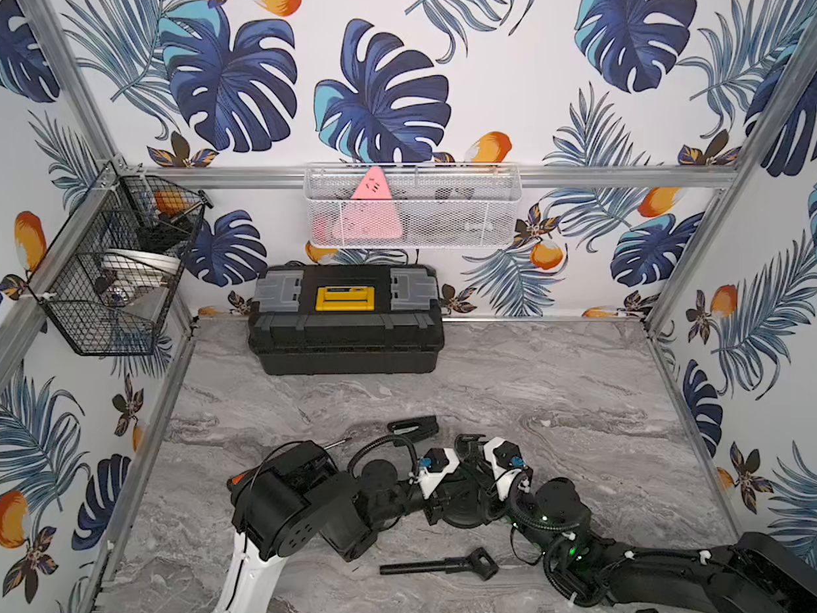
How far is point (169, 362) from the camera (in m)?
1.204
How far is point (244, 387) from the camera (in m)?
1.117
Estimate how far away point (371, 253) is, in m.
1.118
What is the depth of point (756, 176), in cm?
91.8
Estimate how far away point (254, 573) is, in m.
0.571
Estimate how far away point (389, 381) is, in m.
1.117
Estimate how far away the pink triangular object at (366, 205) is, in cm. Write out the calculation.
Edges: (366, 171), (366, 239)
True span ≈ 12.2 cm
Span in pixels = 239 - 171 = 68 px
Focal length ≈ 490 px
Distance from the camera = focal length × true span / span in pixels = 490 × 12.2 / 68 = 87.9 cm
